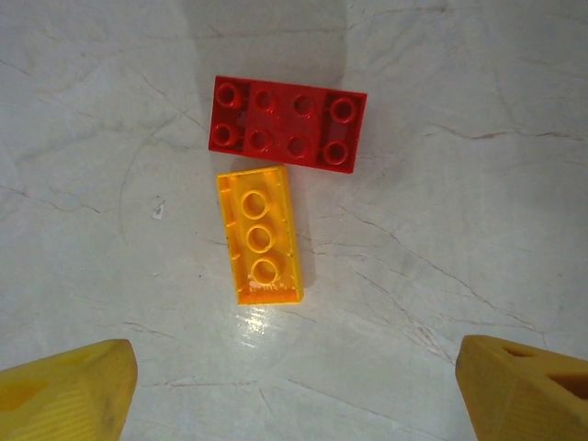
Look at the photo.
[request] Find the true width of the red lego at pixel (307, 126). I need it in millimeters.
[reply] 31mm, roughly.
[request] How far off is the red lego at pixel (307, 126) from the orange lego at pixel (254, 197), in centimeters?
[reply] Close to 4.1cm.
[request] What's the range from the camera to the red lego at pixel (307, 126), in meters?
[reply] Looks like 0.146m.
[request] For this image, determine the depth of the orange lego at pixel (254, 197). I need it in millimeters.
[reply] It's 167mm away.
